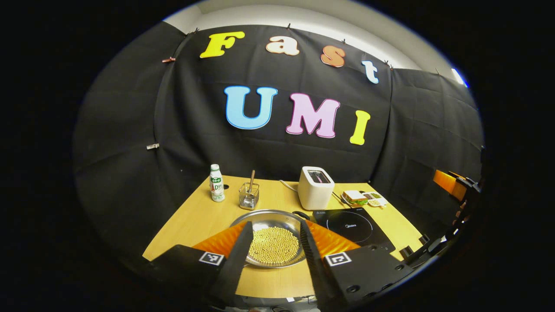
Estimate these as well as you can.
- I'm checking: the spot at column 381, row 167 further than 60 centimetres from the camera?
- Yes.
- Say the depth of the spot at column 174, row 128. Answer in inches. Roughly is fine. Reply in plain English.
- The z-distance from the camera to the spot at column 174, row 128 is 30 inches.
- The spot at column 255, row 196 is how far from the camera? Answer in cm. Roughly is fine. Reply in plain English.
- Measured from the camera, the spot at column 255, row 196 is 58 centimetres away.
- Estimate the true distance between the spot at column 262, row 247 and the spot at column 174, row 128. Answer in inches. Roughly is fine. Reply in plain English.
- The distance separating the spot at column 262, row 247 and the spot at column 174, row 128 is roughly 39 inches.
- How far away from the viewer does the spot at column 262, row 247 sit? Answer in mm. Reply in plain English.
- The range from the camera to the spot at column 262, row 247 is 364 millimetres.
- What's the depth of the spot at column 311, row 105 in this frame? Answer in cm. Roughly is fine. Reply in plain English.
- The spot at column 311, row 105 has a depth from the camera of 86 centimetres.
